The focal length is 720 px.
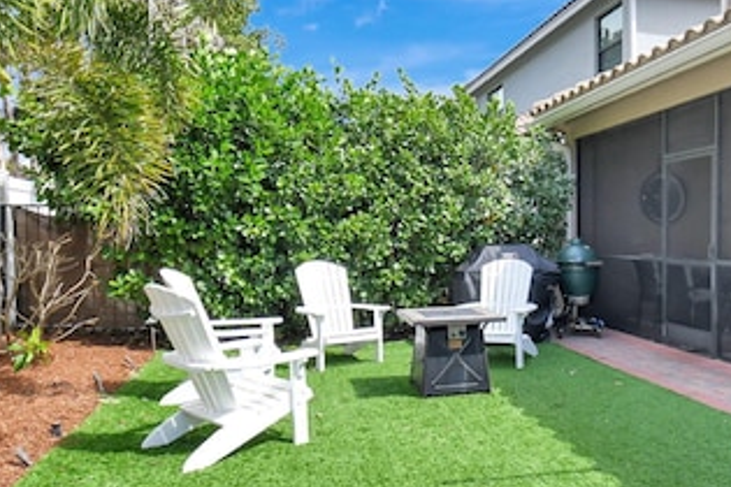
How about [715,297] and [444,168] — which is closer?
[715,297]

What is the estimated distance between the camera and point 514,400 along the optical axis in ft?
18.8

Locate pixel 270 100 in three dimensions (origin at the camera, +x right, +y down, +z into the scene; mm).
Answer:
(-1004, -1609, 8475)

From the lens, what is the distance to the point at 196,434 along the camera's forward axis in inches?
207

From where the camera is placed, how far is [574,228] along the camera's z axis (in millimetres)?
9975

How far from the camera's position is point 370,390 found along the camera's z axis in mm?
6305

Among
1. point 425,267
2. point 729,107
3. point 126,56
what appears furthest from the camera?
point 425,267

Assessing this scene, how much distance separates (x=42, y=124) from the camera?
754 cm

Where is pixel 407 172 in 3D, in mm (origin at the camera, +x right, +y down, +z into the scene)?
(556, -864, 8856)

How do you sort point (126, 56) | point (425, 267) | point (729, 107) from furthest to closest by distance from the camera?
1. point (425, 267)
2. point (126, 56)
3. point (729, 107)

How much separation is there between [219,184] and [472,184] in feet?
9.86

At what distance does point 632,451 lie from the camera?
4209 millimetres

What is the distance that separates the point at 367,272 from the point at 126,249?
263cm

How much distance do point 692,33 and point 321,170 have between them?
438cm

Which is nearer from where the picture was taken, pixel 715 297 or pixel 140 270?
pixel 715 297

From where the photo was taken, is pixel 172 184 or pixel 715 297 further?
pixel 172 184

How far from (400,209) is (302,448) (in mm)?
4590

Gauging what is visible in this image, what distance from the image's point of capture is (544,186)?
9.56m

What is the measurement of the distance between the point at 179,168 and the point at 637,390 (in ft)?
17.4

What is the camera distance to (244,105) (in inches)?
332

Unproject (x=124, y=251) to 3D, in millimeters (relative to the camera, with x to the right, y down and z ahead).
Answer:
(-2597, 96, 8674)

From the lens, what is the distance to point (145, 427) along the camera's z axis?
5471 millimetres

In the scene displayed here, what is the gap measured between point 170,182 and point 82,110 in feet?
5.02
